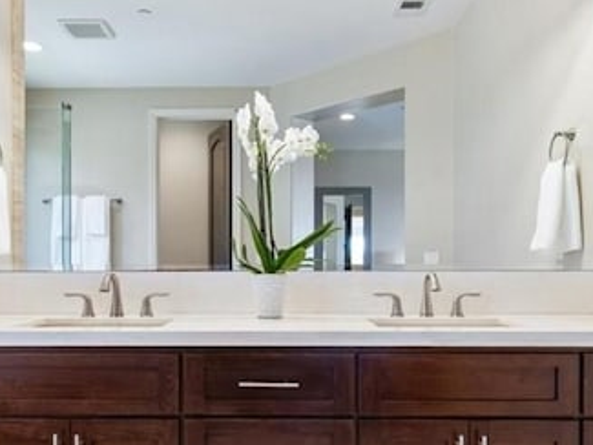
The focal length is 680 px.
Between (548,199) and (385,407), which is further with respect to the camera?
(548,199)

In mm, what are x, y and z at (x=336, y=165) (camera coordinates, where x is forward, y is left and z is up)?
(2485, -143, 205)

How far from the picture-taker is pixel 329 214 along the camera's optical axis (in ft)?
8.12

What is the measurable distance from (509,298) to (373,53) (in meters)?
1.02

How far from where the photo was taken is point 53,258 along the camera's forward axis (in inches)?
96.5

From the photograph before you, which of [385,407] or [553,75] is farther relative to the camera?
[553,75]

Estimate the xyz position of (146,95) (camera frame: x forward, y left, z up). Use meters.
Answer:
(2.54, 0.56, 0.47)

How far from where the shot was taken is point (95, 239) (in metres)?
2.47

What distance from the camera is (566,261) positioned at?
8.04ft

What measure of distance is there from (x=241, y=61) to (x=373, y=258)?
2.84 feet

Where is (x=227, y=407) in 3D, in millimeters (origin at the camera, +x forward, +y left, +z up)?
(1792, 187, -500)

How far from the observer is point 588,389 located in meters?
1.81

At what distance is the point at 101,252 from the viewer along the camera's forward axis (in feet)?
8.09

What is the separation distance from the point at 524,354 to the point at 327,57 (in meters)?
1.29

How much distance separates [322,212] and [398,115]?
0.45m

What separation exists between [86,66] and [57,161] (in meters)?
0.36

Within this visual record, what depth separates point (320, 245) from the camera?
8.05 feet

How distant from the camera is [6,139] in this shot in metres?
2.50

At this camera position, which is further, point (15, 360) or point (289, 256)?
point (289, 256)

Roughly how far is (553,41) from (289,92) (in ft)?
3.15

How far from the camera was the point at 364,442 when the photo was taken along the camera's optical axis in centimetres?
179
